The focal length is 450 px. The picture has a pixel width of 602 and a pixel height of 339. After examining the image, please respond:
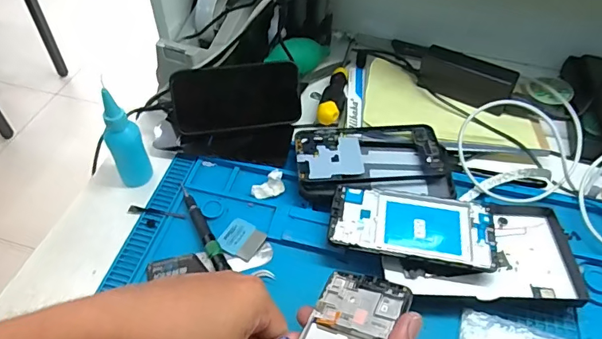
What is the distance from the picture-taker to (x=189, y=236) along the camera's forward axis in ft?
1.511

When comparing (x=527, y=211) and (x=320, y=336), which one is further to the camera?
(x=527, y=211)

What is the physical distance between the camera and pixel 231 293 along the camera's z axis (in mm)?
295

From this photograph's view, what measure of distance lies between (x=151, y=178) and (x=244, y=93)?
14.8cm

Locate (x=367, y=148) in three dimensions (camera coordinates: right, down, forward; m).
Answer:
(0.077, -0.024, 0.528)

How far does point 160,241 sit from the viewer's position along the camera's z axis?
458 mm

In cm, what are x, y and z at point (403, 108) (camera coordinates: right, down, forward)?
(13.4, -7.9, 59.6)

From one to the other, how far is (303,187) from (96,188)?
0.230 metres

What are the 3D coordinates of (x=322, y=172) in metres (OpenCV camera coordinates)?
(0.023, 0.004, 0.490)

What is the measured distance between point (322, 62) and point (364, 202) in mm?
264

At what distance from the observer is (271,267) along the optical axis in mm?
443

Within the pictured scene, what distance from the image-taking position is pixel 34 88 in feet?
6.066

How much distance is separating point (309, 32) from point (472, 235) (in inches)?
14.16

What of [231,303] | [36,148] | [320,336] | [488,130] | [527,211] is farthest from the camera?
[36,148]

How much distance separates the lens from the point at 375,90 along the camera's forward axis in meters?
0.604

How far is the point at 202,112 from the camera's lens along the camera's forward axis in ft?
1.769

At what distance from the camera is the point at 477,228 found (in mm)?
443

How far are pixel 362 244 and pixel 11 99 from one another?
1.860 meters

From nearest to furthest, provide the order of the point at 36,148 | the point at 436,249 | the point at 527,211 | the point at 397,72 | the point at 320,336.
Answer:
the point at 320,336 < the point at 436,249 < the point at 527,211 < the point at 397,72 < the point at 36,148

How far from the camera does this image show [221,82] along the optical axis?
0.538 m

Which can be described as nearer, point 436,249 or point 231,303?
point 231,303

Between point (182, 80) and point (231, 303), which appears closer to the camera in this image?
point (231, 303)

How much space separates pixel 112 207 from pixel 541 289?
1.423ft
